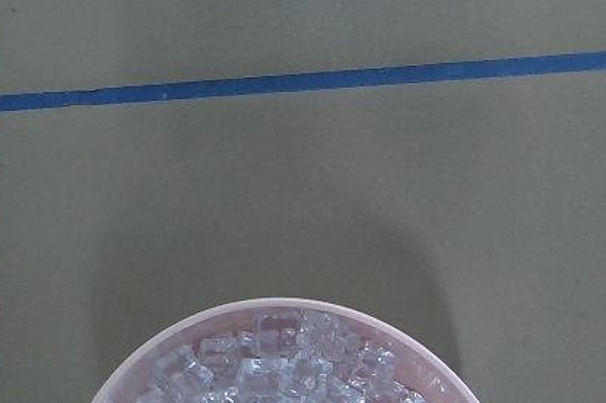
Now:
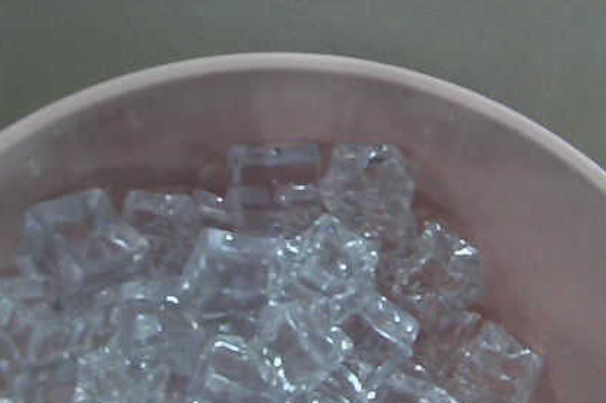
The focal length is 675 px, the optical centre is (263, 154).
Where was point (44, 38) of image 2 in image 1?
[146, 236]
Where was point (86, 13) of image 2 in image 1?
[168, 218]
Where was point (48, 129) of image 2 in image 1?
[157, 341]
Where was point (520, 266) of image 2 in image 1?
[410, 368]
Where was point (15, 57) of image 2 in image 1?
[132, 249]
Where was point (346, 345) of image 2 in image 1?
out of view
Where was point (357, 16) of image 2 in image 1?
[328, 200]
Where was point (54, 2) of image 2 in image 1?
[149, 213]
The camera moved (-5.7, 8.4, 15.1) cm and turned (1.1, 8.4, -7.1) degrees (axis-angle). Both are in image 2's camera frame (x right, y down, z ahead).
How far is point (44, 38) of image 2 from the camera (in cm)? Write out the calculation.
Match in image 1: (146, 236)
Lens distortion: small
Without the rotation = (146, 236) rotated by (-1.1, -8.4, 7.1) degrees = (30, 231)
Parallax in y = 231 − 38 = 193 px
Pixels from centre = 231 − 154 = 77 px
Depth = (focal length × move down − pixels from centre × move ahead) ÷ parallax = (675 × 8.4 − 77 × 15.1) ÷ 193 = (5670 − 1162.7) ÷ 193 = 4507.3 ÷ 193 = 23.4 cm
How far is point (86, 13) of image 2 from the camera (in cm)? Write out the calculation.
Match in image 1: (168, 218)
Lens distortion: small
Without the rotation = (168, 218) rotated by (-1.1, -8.4, 7.1) degrees = (56, 214)
Parallax in y = 214 − 13 = 201 px
Pixels from centre = 214 − 154 = 60 px
Depth = (focal length × move down − pixels from centre × move ahead) ÷ parallax = (675 × 8.4 − 60 × 15.1) ÷ 201 = (5670 − 906) ÷ 201 = 4764 ÷ 201 = 23.7 cm
